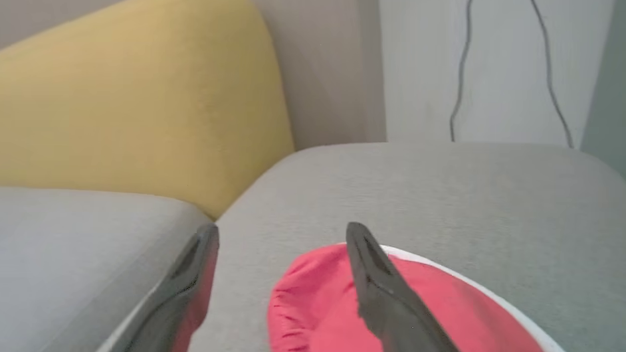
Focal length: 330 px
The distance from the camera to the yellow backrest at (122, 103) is 59 centimetres.
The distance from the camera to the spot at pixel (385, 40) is 100 centimetres.
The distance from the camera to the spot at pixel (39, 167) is 81 centimetres.
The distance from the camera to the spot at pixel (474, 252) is 31 centimetres.
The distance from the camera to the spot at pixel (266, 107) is 71 centimetres.
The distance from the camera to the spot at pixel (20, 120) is 74 centimetres.
